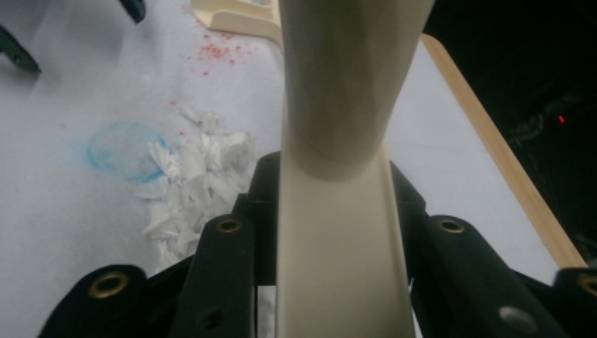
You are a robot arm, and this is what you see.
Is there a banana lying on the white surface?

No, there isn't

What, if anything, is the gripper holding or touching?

A smooth cream-coloured handle-like object

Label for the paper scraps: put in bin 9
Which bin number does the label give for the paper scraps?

Bin 9

Tell me the distance from the camera to the blue stain at (128, 149). Use inches. No need to be exact. Just the number.

8

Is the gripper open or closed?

The gripper is closed around an object.

